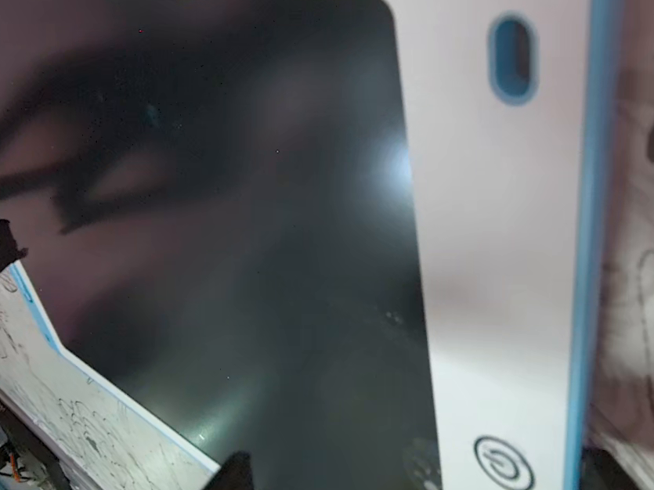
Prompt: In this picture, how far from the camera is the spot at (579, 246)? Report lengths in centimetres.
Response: Depth: 7.4 centimetres.

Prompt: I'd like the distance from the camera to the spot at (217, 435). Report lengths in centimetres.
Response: Its depth is about 21.8 centimetres.

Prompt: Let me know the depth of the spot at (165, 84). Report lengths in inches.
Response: Looks like 4.8 inches.

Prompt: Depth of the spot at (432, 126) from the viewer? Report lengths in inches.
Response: It's roughly 3.1 inches from the lens.

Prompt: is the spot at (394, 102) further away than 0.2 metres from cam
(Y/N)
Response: N.

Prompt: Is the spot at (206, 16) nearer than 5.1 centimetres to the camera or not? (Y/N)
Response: N.

